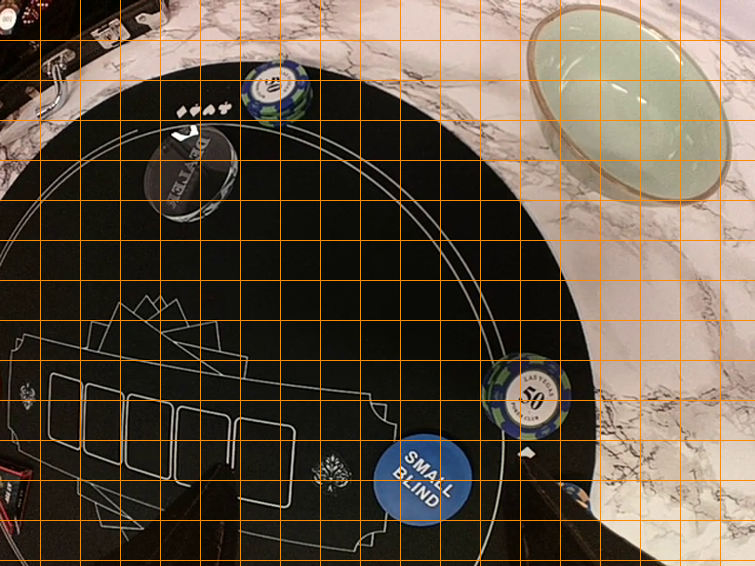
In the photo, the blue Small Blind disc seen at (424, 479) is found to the right of the gripper.
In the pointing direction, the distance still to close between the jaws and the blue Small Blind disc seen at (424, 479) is 59 mm.
